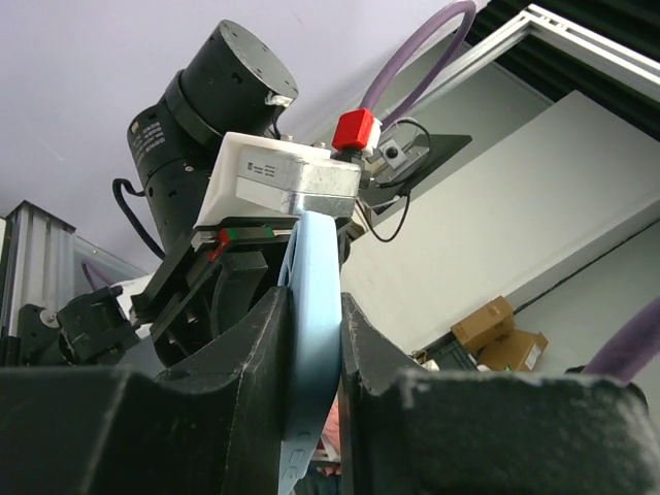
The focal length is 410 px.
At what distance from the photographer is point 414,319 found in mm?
2320

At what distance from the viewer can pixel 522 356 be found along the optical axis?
82.08 inches

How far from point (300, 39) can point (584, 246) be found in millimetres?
2012

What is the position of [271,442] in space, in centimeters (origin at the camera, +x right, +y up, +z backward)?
(-1.4, -4.9, -10.4)

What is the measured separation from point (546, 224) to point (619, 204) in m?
0.362

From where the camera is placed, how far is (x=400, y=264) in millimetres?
2502

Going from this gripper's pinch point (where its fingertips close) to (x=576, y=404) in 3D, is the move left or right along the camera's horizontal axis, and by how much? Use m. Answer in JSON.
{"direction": "right", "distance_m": 0.025}

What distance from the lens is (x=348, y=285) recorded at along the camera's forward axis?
101.79 inches

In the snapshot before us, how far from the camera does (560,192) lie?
228.6cm

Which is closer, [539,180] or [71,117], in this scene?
[71,117]

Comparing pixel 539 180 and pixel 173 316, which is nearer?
pixel 173 316

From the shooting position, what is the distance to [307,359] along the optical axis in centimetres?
10.4

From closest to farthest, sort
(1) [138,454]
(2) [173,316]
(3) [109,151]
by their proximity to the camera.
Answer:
(1) [138,454] → (2) [173,316] → (3) [109,151]

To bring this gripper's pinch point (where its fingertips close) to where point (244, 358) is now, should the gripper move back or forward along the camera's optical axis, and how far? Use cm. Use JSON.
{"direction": "back", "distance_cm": 6.5}

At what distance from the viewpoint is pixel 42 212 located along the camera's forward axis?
2.240 feet

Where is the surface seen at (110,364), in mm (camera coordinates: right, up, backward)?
(-254, -131, -470)

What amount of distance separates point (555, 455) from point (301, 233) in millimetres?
113

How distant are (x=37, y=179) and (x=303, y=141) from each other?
481 millimetres

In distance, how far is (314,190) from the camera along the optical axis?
0.158 m

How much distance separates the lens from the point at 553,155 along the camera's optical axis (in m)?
2.402

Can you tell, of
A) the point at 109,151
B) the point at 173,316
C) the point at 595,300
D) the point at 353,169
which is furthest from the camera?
the point at 595,300

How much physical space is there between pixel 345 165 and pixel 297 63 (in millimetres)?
635

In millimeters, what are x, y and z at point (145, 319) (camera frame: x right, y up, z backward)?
(-106, -39, -235)

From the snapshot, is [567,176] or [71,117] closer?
[71,117]

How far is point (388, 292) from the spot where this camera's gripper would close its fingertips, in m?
2.345

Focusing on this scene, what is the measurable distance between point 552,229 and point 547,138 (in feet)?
2.081

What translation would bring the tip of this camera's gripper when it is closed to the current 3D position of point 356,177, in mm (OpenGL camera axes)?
(17, 49, -25)
